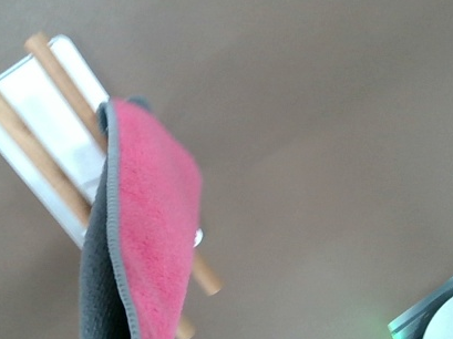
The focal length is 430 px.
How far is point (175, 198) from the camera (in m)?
0.189
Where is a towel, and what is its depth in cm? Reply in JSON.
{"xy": [137, 250], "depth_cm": 16.1}
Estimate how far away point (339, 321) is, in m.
0.541
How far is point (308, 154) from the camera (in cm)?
46.7
